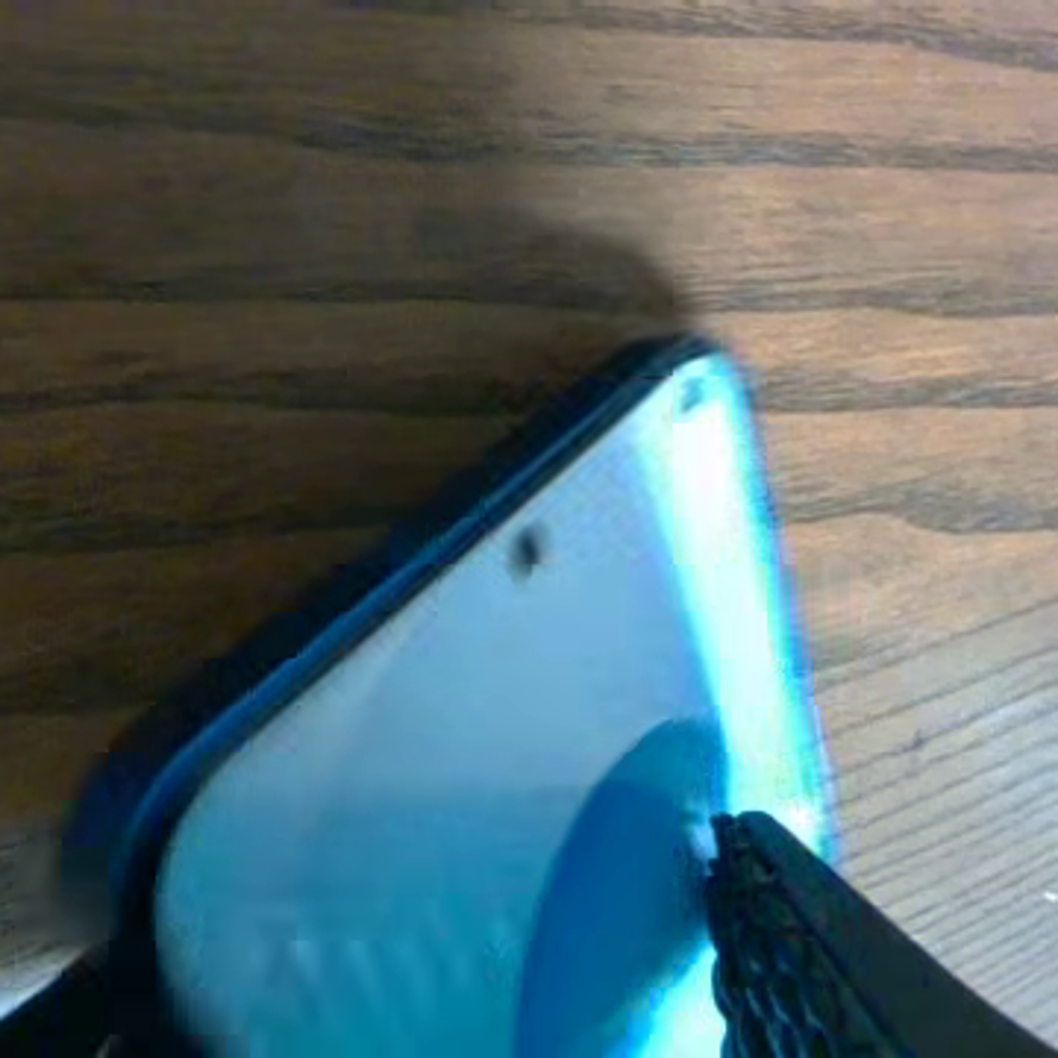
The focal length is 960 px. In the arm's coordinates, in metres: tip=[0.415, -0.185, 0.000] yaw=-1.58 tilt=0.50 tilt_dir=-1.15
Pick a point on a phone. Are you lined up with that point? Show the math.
Phone: at (389, 836)
Spot straight below the gripper: (483, 867)
Error right in the picture ≈ -0.012 m
Error up in the picture ≈ 0.011 m
Picture right, in the arm's axes = (cos(yaw), sin(yaw)) = (cos(-1.58), sin(-1.58)) = (-0.009, -1.000)
Picture up, in the arm's axes = (-sin(yaw), cos(yaw)) = (1.000, -0.009)
Move = error right × picture right + error up × picture up = -0.012 × (-0.009, -1.000) + 0.011 × (1.000, -0.009) = (0.011, 0.012) m
Target = tip + move = (0.415, -0.185) + (0.011, 0.012) = (0.426, -0.173) m
Length of the move = √(0.011² + 0.012²) = 0.016 m
Lined up (within 0.02 m)? 0.016 < 0.02, so yes
